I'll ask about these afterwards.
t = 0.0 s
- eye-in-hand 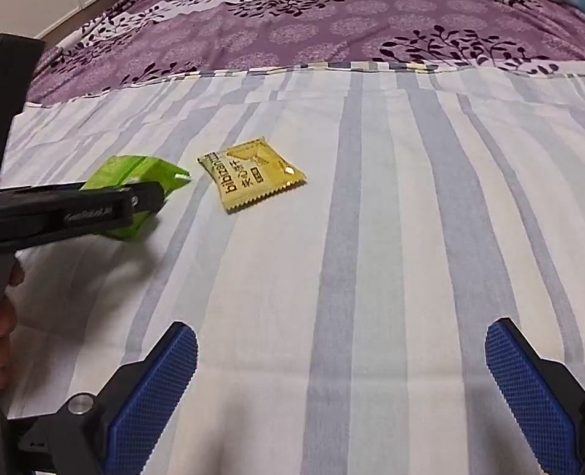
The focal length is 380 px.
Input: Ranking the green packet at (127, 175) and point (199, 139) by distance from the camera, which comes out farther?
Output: Farther: point (199, 139)
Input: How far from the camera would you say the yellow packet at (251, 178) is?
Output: 24.5 centimeters.
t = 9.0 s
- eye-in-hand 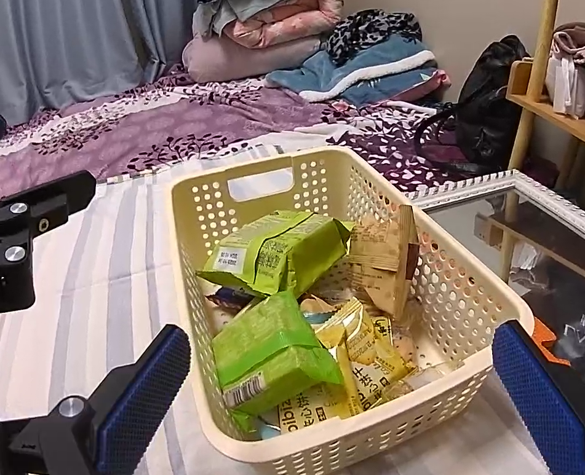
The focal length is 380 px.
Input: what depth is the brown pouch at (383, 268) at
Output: About 27.2 centimeters.
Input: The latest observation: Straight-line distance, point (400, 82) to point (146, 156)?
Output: About 80.8 centimeters apart.
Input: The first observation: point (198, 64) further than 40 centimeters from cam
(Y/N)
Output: Y
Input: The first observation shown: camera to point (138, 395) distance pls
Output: Point (138, 395) sits about 8.1 centimeters away.
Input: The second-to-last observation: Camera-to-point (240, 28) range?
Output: Close to 72.4 centimeters.
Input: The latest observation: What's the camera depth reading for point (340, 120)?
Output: It's roughly 101.6 centimeters from the lens.
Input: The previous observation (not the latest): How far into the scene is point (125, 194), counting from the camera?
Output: I'd estimate 18.1 centimeters.
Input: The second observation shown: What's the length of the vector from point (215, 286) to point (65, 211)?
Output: It's about 25.5 centimeters.
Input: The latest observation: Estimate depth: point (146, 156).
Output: It's about 90.7 centimeters away.
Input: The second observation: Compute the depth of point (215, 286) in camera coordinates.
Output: Depth: 38.0 centimeters.
